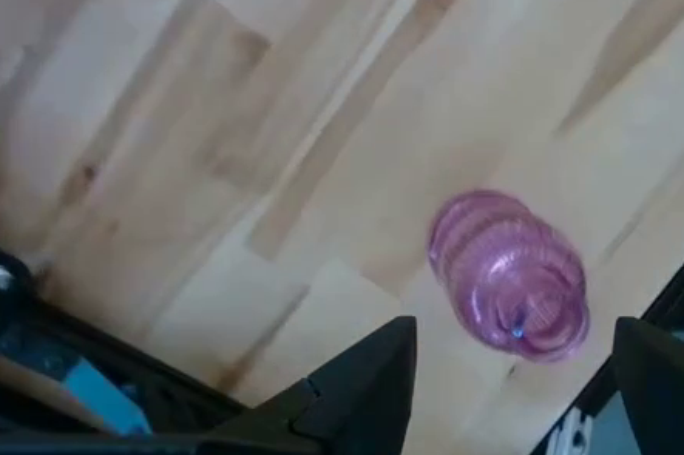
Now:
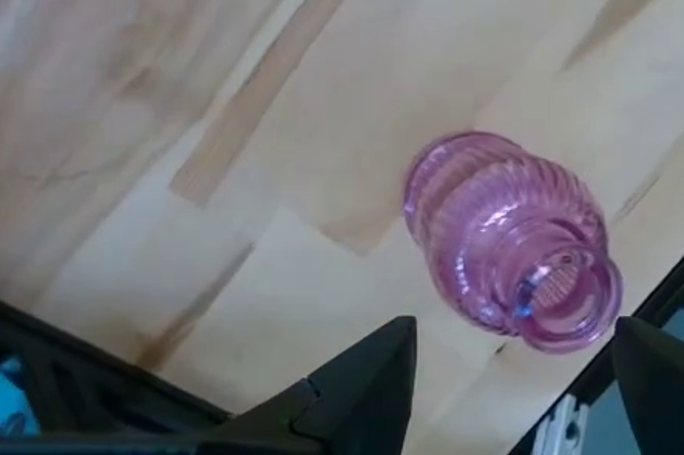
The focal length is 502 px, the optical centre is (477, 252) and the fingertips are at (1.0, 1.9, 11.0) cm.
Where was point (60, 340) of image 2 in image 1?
[162, 370]
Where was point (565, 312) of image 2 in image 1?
[552, 335]
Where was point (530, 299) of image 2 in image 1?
[522, 325]
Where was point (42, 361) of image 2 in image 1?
[152, 387]
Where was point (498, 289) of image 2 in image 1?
[501, 318]
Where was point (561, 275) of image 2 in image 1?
[544, 308]
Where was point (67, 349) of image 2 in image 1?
[167, 377]
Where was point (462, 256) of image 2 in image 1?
[475, 294]
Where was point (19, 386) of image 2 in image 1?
[139, 406]
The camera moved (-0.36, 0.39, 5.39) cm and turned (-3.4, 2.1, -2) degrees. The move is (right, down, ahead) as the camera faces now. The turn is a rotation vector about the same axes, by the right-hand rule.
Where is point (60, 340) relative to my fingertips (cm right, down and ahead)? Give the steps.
In image 1: (162, 370)
Lens distortion: small
Without the rotation = (162, 370) rotated by (3.4, -2.1, 2) degrees = (136, 330)
Shift in x = 136 − 60 = 76 px
Pixels from centre = 136 − 477 = -341 px
Depth = (focal length × move right − pixels from centre × move ahead) ÷ shift = (502 × (-0.36) − (-341) × 5.39) ÷ 76 = (-180.72 − (-1837.99)) ÷ 76 = 1657.27 ÷ 76 = 21.8 cm
Right of the camera ≈ -18.4 cm
Down from the camera ≈ 3.9 cm
Offset = (right, down, depth) − fingertips = (-18.4, 3.9, 21.8) − (1.0, 1.9, 11.0) = (-19.4, 2.0, 10.8) cm
Between the fingers? no
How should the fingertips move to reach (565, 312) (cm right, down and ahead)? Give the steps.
In image 1: (552, 335)
Lens distortion: small
Without the rotation = (552, 335) rotated by (3.4, -2.1, 2) degrees = (530, 307)
Shift in x = 530 − 565 = -35 px
Pixels from centre = 530 − 477 = 53 px
Depth = (focal length × move right − pixels from centre × move ahead) ÷ shift = (502 × (-0.36) − 53 × 5.39) ÷ (-35) = (-180.72 − 285.67) ÷ (-35) = -466.39 ÷ (-35) = 13.3 cm
Right of the camera = (x − centre x) × depth ÷ focal length = (565 − 477) × 13.3 ÷ 502 = 2.3 cm
Down from the camera = (y − centre y) × depth ÷ focal length = (312 − 252) × 13.3 ÷ 502 = 1.6 cm
Offset = (right, down, depth) − fingertips = (2.3, 1.6, 13.3) − (1.0, 1.9, 11.0) = (1.3, -0.3, 2.3) cm
Between the fingers? no
